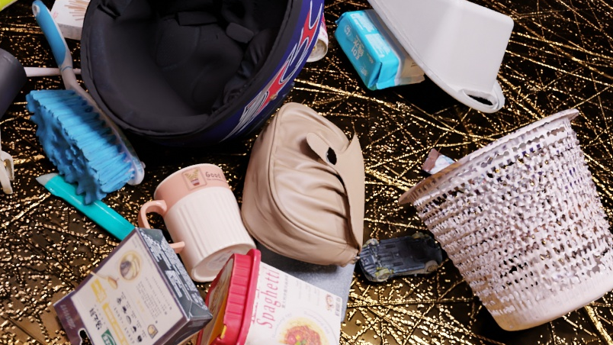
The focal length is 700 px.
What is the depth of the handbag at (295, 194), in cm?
81.1
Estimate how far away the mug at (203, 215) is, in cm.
76.5
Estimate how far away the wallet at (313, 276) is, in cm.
80.3
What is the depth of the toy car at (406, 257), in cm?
83.6
